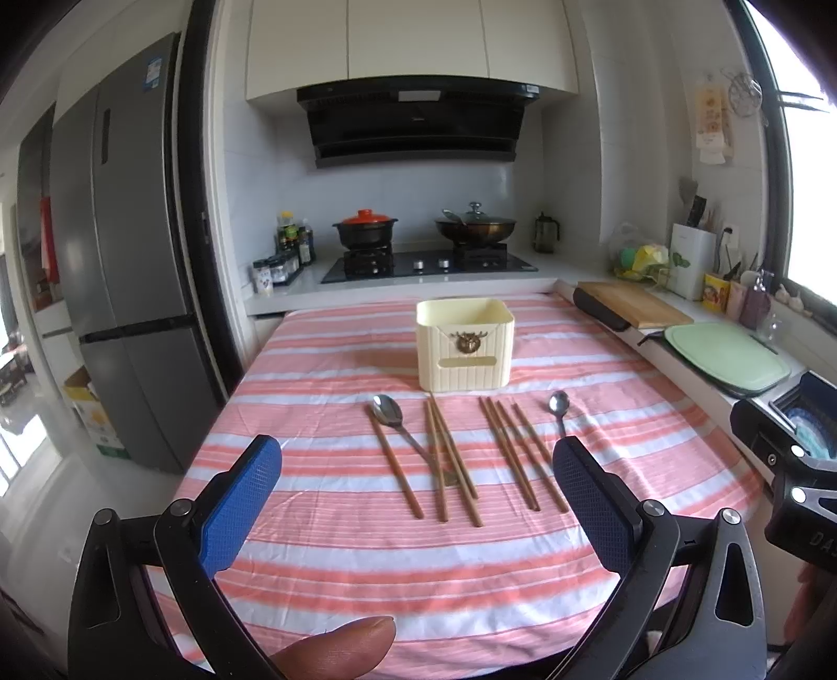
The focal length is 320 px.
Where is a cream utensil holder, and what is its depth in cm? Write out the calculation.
Pixel: (466, 336)
Endpoints: (417, 347), (513, 341)
Apparent size = sqrt((513 - 417)**2 + (347 - 341)**2) = 96 px
Real size ~ 15.6 cm
Distance from the camera = focal length * real size / apparent size = 320 * 15.6 / 96 = 52.0 cm
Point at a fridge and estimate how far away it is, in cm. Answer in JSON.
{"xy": [146, 352], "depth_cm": 90.0}
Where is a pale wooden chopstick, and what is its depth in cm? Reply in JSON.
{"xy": [382, 438], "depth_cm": 44.9}
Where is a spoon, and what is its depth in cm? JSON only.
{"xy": [385, 407], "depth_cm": 49.0}
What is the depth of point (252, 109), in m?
0.850
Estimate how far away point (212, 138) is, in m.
0.634
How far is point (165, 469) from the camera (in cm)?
116.6
